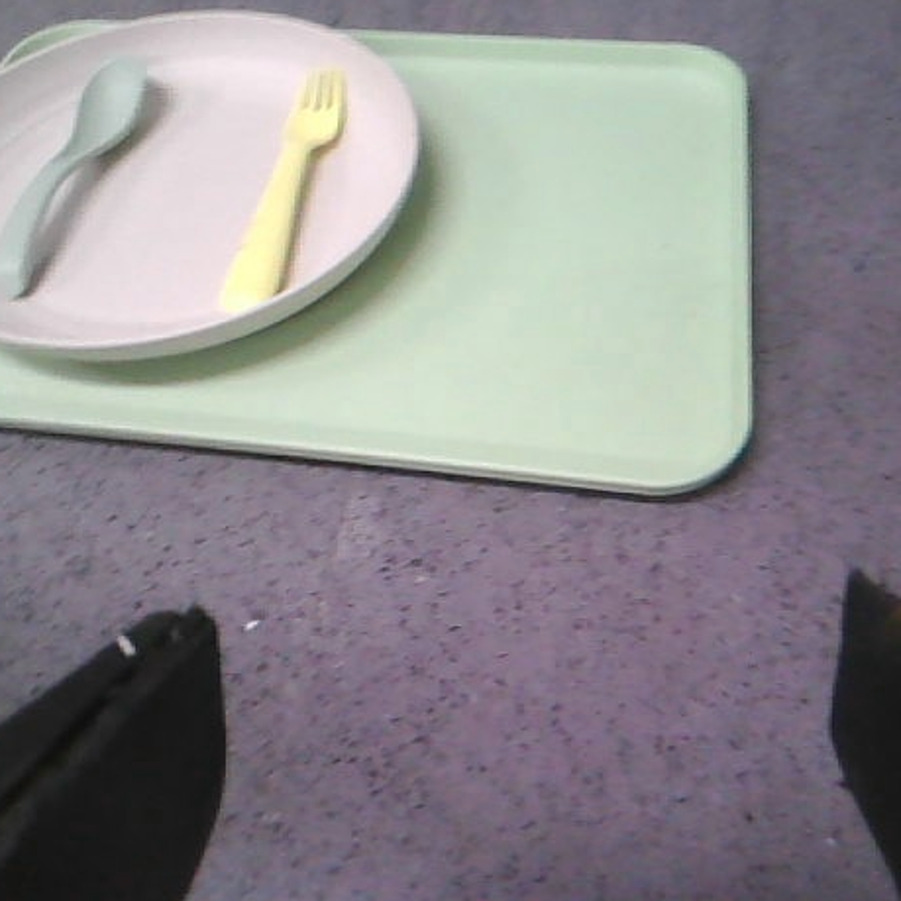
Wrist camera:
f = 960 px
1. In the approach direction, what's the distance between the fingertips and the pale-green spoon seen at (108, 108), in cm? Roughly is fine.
39cm
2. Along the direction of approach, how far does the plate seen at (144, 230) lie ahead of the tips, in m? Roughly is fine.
0.33m
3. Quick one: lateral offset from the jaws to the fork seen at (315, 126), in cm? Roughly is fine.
left: 9cm
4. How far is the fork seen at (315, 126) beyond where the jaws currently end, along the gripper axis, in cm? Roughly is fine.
38cm
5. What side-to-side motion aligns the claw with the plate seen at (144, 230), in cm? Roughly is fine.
left: 16cm
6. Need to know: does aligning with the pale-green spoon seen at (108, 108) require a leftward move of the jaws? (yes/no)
yes
